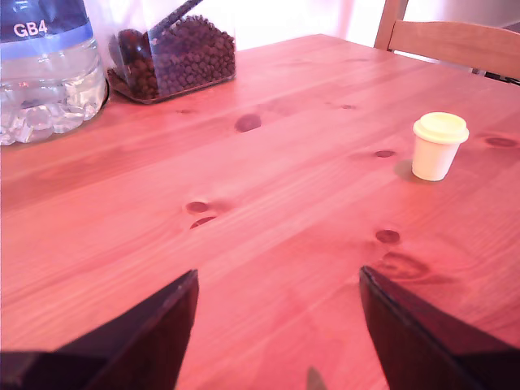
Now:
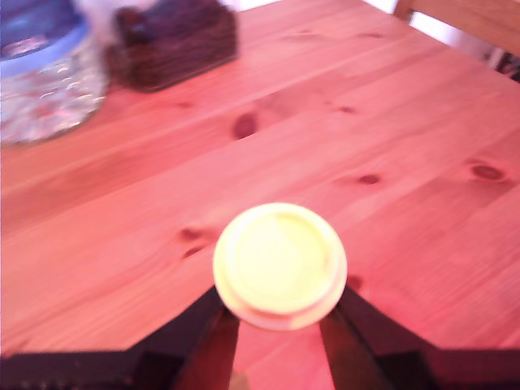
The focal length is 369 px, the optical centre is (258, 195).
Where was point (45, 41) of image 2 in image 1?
[49, 30]
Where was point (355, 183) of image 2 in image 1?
[370, 157]
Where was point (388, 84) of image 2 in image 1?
[383, 88]
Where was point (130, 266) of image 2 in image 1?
[131, 238]
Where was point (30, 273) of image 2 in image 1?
[12, 251]
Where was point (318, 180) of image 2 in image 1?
[330, 157]
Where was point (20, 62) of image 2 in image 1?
[21, 47]
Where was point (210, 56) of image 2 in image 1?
[208, 73]
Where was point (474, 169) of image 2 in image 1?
[487, 140]
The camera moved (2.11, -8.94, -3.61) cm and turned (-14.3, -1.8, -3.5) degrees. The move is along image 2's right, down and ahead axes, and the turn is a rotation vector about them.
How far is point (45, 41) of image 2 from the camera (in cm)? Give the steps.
Same point in image 1: (49, 30)
Lens distortion: small
Without the rotation = (49, 30) rotated by (14.3, 1.8, 3.5) degrees = (46, -108)
Parallax in y = -108 - 41 = -149 px
Pixels from centre = -108 - 195 = -303 px
Depth = (focal length × move down - pixels from centre × move ahead) / parallax = (369 × (-8.94) - (-303) × (-3.61)) / (-149) = (-3298.86 - 1093.83) / (-149) = -4392.69 / (-149) = 29.5 cm
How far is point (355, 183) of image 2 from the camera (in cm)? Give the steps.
Same point in image 1: (370, 157)
Lens distortion: small
Without the rotation = (370, 157) rotated by (14.3, 1.8, 3.5) degrees = (395, 66)
Parallax in y = 66 - 183 = -117 px
Pixels from centre = 66 - 195 = -129 px
Depth = (focal length × move down - pixels from centre × move ahead) / parallax = (369 × (-8.94) - (-129) × (-3.61)) / (-117) = (-3298.86 - 465.69) / (-117) = -3764.55 / (-117) = 32.2 cm
